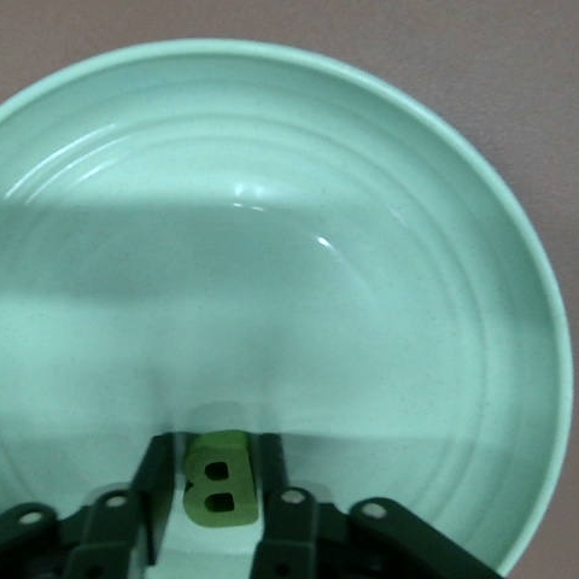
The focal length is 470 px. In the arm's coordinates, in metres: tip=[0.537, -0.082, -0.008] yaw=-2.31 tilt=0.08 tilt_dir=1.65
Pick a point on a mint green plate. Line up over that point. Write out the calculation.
Mint green plate: pixel (220, 241)
Going straight down, the gripper lands at: (215, 461)
Error right in the picture ≈ 0.004 m
Error up in the picture ≈ 0.077 m
Picture right, in the arm's axes = (cos(yaw), sin(yaw)) = (cos(-2.31), sin(-2.31)) = (-0.674, -0.739)
Picture up, in the arm's axes = (-sin(yaw), cos(yaw)) = (0.739, -0.674)
Move = error right * picture right + error up * picture up = 0.004 * (-0.674, -0.739) + 0.077 * (0.739, -0.674) = (0.054, -0.055) m
New position = tip + move = (0.537, -0.082) + (0.054, -0.055) = (0.591, -0.137) m
Distance to move = sqrt(0.054^2 + (-0.055)^2) = 0.077 m
Lined up before the move (within 0.02 m)? 0.077 >= 0.02, so no
